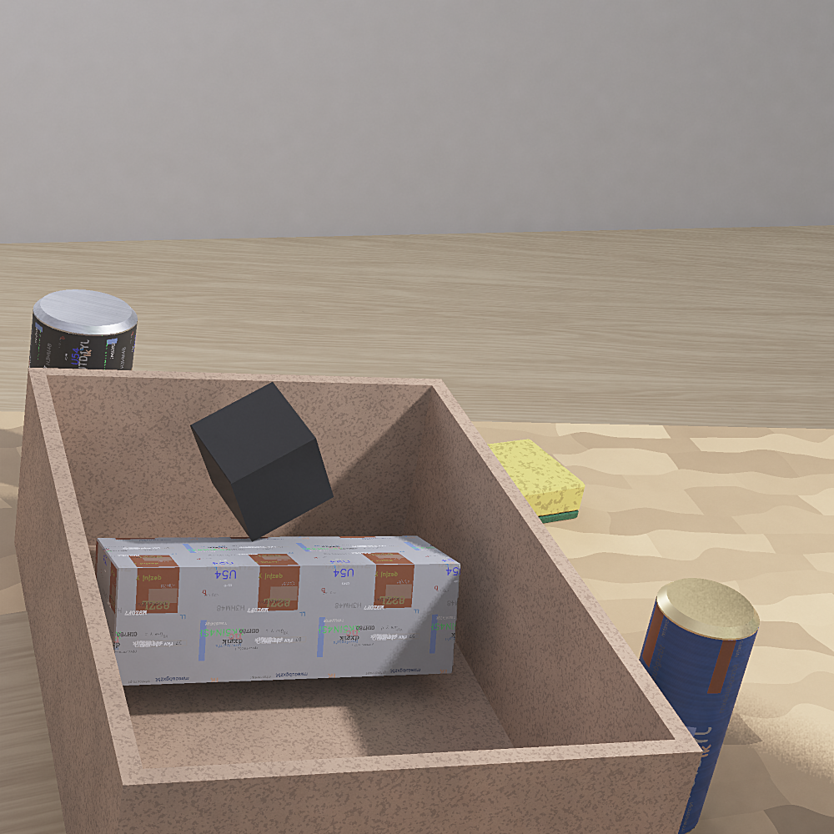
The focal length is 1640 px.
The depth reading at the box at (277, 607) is 886 millimeters.
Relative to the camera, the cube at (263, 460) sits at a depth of 904 millimeters.
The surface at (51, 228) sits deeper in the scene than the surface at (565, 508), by 2114 millimeters.
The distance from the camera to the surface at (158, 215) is 3381 millimeters.
